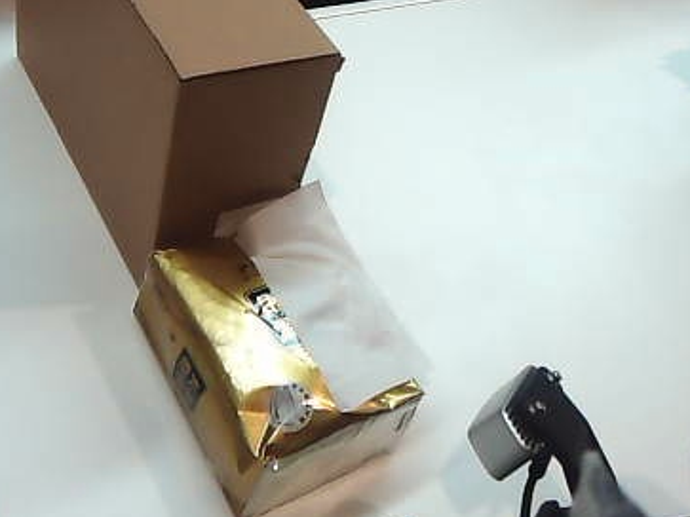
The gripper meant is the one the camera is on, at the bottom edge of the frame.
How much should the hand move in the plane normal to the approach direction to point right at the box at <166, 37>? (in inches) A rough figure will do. 3 in left, 3 in down
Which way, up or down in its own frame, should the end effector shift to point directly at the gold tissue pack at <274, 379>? down
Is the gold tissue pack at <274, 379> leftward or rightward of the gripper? left
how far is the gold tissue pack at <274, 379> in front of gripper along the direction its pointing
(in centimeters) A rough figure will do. around 25 cm
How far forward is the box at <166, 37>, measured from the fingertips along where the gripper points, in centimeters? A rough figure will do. around 32 cm
